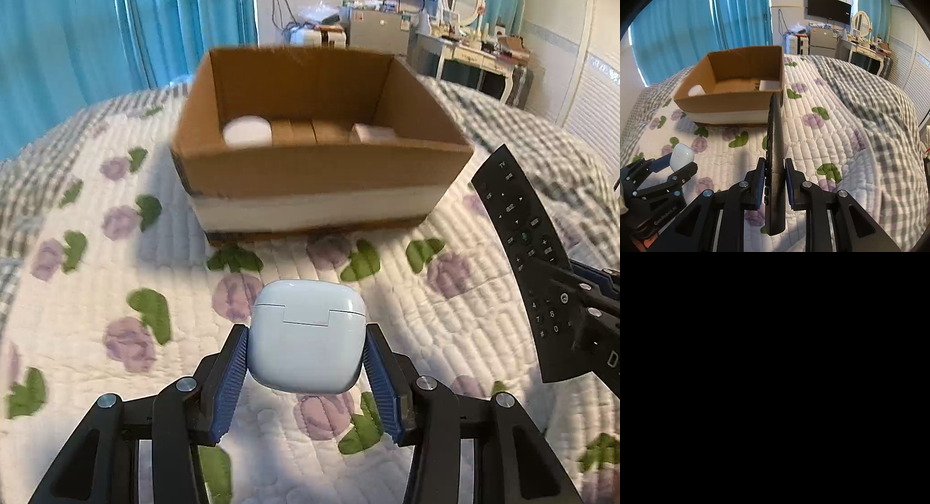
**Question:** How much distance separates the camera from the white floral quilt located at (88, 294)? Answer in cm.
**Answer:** 16.9

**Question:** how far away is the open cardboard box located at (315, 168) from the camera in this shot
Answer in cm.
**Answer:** 17.3

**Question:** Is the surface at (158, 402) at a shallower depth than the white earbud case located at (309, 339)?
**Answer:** yep

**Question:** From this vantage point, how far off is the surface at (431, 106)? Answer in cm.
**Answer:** 22.6

